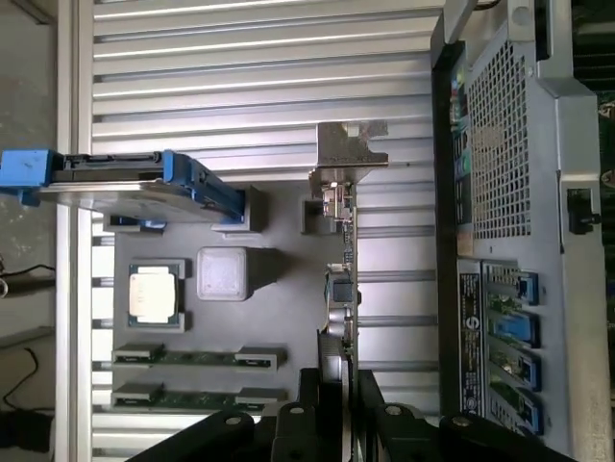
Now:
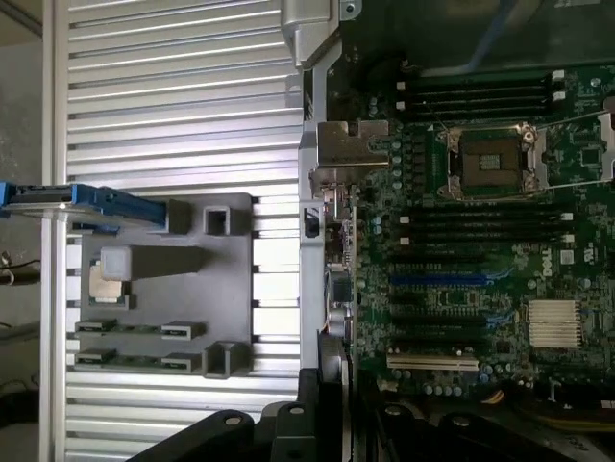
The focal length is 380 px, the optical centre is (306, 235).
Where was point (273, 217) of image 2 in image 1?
[379, 210]
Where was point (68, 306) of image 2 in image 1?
[94, 327]
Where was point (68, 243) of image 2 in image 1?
[94, 243]
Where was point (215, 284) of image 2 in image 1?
[300, 297]
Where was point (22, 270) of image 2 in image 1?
[18, 279]
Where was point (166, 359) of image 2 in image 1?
[242, 398]
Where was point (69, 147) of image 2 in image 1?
[95, 119]
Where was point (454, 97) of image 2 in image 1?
out of view
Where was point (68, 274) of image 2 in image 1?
[94, 285]
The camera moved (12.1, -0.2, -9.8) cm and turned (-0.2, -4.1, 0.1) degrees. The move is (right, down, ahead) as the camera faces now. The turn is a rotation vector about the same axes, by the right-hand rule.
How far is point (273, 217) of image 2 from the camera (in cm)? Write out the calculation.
Match in image 1: (379, 210)
Lens distortion: small
With the camera's turn undone = (379, 210) rotated by (0.2, 4.1, -0.1) degrees = (408, 208)
Parallax in x = 408 − 273 = 135 px
Pixels from centre = 408 − 306 = 102 px
Depth = (focal length × move right − pixels from centre × move ahead) / parallax = (380 × 12.1 − 102 × (-9.8)) / 135 = (4598 − (-999.6)) / 135 = 5597.6 / 135 = 41.5 cm
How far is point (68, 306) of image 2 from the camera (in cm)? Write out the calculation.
Match in image 1: (94, 327)
Lens distortion: small
With the camera's turn undone = (94, 327) rotated by (0.2, 4.1, -0.1) degrees = (129, 323)
Parallax in x = 129 − 68 = 61 px
Pixels from centre = 129 − 306 = -177 px
Depth = (focal length × move right − pixels from centre × move ahead) / parallax = (380 × 12.1 − (-177) × (-9.8)) / 61 = (4598 − 1734.6) / 61 = 2863.4 / 61 = 46.9 cm
